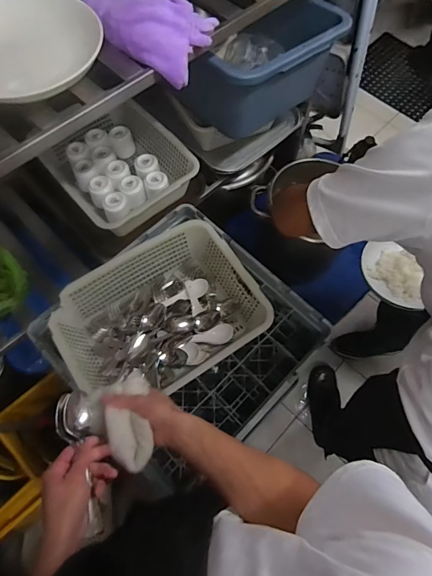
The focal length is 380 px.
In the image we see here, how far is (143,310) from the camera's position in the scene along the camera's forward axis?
838mm

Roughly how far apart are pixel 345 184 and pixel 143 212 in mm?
567

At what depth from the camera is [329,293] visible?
1.147m

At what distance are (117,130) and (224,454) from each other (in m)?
0.903

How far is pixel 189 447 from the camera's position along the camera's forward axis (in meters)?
0.530

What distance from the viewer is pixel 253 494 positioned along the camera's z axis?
46.8cm

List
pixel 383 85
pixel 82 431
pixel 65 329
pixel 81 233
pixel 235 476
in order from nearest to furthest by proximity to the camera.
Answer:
pixel 235 476
pixel 82 431
pixel 65 329
pixel 81 233
pixel 383 85

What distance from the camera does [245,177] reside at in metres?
1.262

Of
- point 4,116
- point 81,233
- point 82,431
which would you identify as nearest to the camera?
point 82,431

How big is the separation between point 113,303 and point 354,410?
101.0cm

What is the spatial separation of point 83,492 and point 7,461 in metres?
0.751

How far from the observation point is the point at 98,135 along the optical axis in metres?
1.080

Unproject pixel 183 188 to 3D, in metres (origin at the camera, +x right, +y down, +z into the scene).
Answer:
(-0.082, -0.252, 0.962)

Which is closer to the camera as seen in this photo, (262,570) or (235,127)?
(262,570)

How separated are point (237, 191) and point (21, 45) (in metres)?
0.771

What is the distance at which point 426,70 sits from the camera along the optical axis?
7.304 ft

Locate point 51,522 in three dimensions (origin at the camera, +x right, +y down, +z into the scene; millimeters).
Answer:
(-197, 280, 456)

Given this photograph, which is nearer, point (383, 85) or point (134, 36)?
point (134, 36)

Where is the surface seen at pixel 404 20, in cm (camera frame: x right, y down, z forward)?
(106.2, -151.3, 215.4)

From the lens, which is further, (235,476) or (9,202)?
(9,202)

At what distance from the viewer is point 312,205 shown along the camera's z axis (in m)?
0.566

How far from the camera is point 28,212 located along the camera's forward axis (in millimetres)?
1128

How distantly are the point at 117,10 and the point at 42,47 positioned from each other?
0.468 feet
